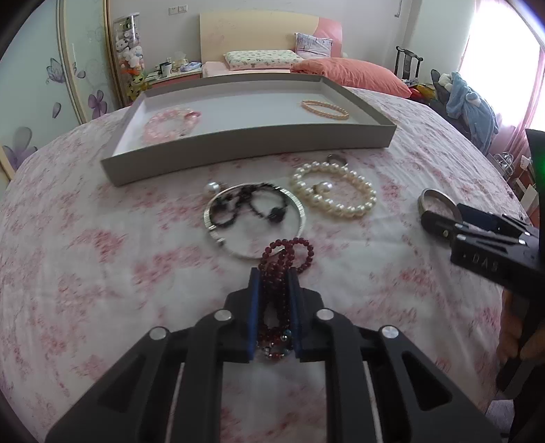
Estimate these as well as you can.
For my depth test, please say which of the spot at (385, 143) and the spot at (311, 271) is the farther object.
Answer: I'd go with the spot at (385, 143).
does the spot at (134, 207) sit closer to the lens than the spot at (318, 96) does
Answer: Yes
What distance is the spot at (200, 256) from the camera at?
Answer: Somewhere near 134 millimeters.
